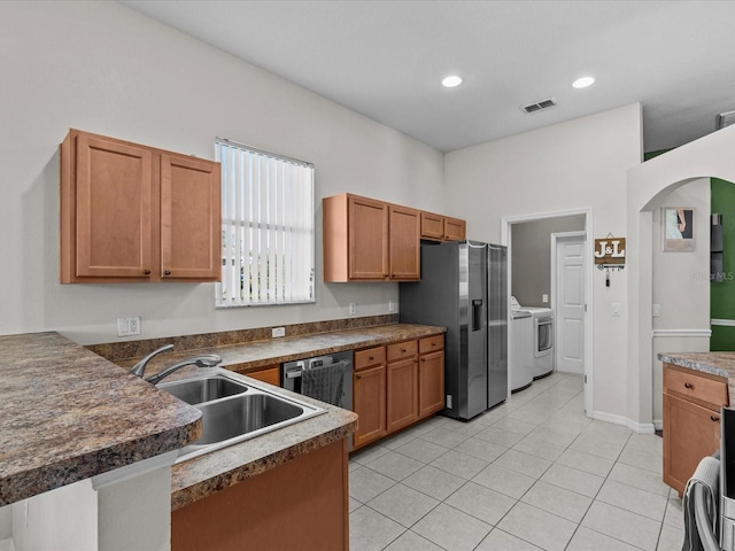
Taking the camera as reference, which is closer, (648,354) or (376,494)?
(376,494)

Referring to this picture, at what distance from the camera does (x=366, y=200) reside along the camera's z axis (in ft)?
12.1

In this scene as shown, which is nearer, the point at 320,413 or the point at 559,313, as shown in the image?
the point at 320,413

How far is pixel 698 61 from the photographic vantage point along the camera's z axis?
3102mm

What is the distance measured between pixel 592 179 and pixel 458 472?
3.30 metres

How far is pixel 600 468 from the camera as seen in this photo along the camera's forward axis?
293 centimetres

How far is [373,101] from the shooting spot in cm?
385

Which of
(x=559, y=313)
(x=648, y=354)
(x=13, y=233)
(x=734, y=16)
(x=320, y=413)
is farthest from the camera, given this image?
(x=559, y=313)

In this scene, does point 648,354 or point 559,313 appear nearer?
point 648,354

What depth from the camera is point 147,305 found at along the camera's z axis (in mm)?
2562

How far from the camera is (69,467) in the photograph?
1.87 feet

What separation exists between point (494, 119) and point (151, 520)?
15.0 feet

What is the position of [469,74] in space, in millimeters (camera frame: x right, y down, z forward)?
(890, -1765, 3318)

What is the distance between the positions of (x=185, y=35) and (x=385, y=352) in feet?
9.64

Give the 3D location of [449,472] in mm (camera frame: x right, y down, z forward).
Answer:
(622, 1492, 2871)

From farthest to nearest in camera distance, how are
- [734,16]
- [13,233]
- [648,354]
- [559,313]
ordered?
[559,313] > [648,354] > [734,16] > [13,233]

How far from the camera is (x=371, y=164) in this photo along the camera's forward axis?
14.0 ft

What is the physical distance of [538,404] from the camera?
447 cm

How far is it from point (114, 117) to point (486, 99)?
126 inches

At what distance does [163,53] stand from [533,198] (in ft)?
13.0

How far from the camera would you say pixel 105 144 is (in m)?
2.13

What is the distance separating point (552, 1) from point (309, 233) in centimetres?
250

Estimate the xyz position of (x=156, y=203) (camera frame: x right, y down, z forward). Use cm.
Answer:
(-128, -44, 231)
